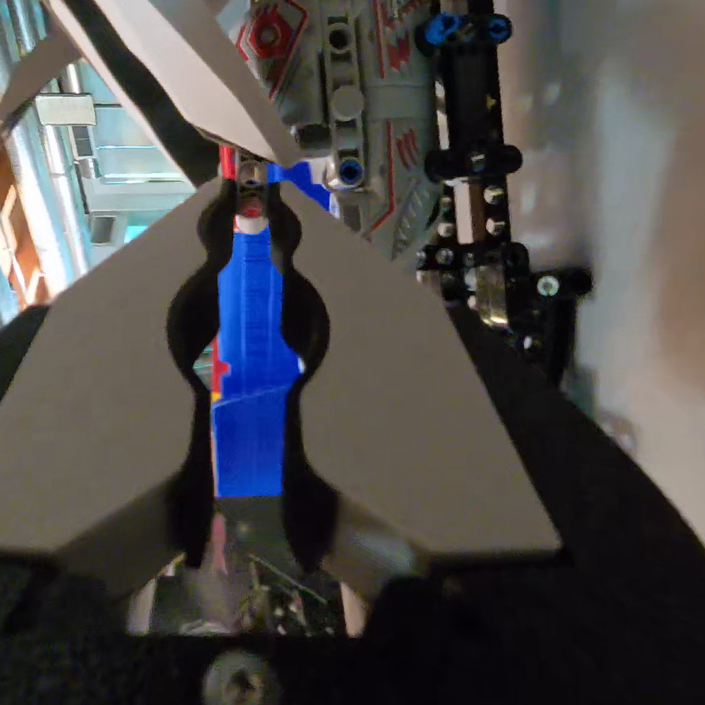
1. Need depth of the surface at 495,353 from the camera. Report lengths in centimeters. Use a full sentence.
The surface at 495,353 has a depth from the camera of 9.4 cm.
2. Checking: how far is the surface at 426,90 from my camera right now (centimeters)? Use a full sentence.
Measured from the camera, the surface at 426,90 is 15.5 cm away.
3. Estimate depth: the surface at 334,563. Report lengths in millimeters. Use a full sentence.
From where the picture was taken, the surface at 334,563 is about 77 mm away.
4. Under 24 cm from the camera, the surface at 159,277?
Yes.
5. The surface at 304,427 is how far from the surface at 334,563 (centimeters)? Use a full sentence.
The actual distance between the surface at 334,563 and the surface at 304,427 is close to 1.5 cm.
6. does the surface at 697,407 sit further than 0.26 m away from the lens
No.
